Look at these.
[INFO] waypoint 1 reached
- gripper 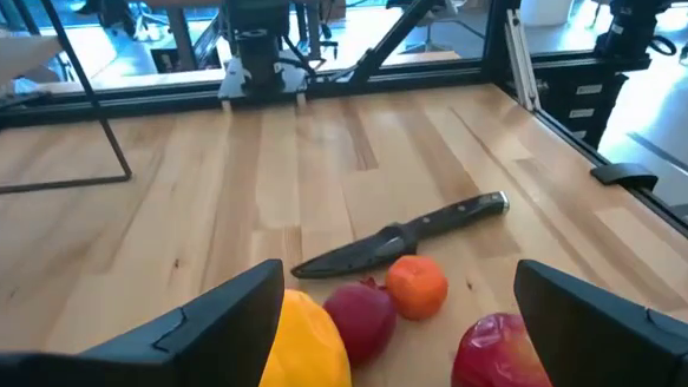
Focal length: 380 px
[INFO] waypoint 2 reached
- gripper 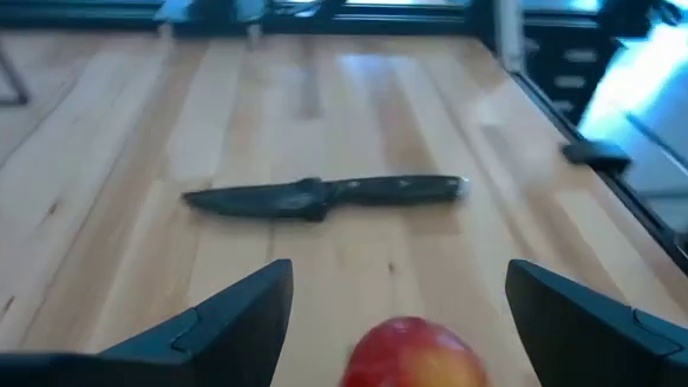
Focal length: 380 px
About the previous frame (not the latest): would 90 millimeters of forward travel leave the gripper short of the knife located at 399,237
yep
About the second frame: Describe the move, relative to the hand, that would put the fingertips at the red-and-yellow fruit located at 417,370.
I'd say 6 millimeters right, 46 millimeters down and 14 millimeters forward.
